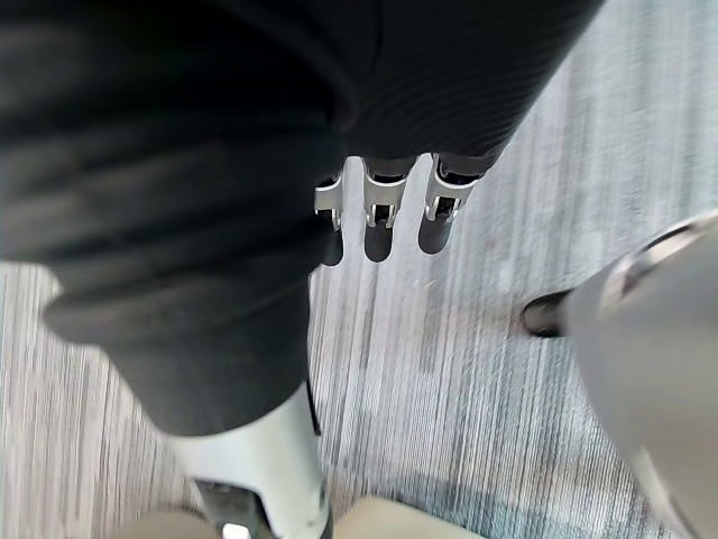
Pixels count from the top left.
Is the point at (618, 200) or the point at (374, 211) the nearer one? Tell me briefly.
The point at (374, 211).
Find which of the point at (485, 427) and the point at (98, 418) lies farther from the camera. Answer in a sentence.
The point at (98, 418) is farther.
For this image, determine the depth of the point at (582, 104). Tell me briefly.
Roughly 47.2 cm from the viewpoint.
